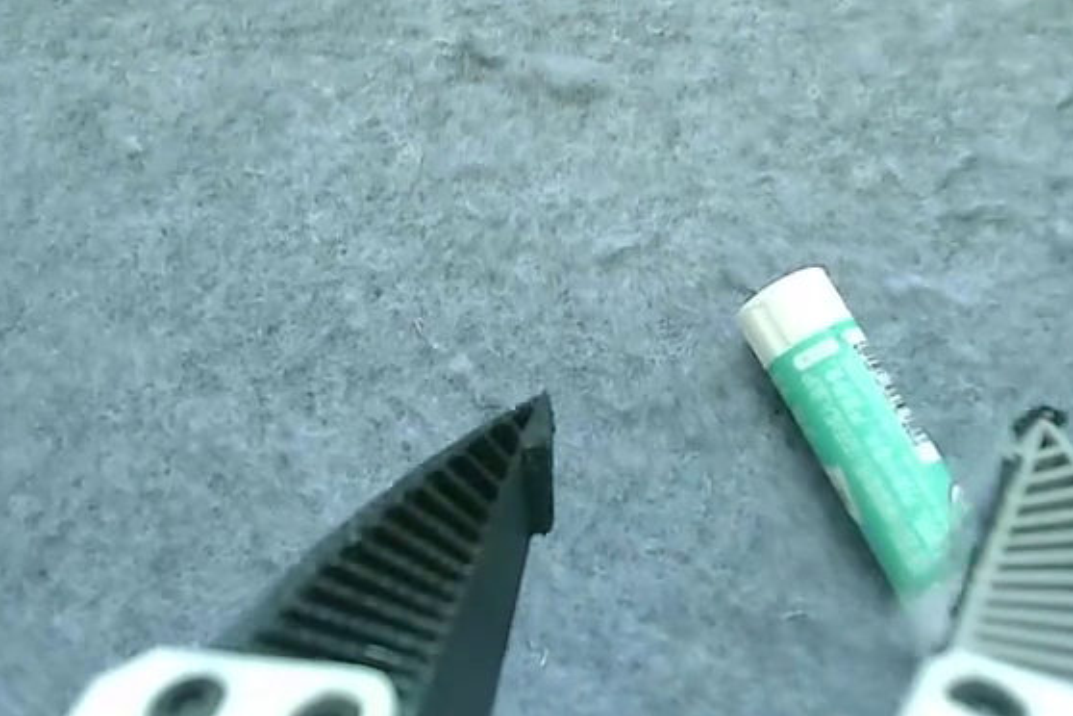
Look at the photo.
Planning a pinch grasp on the cylindrical glue stick: how wide is it, in centimetres? Tell me briefly. About 1.8 centimeters across.
Camera distance of the cylindrical glue stick, in centimetres? Tell me briefly. Estimated at 15.9 centimeters.
How long is the cylindrical glue stick in reality, in centimetres? Tell me briefly. around 5.9 centimeters
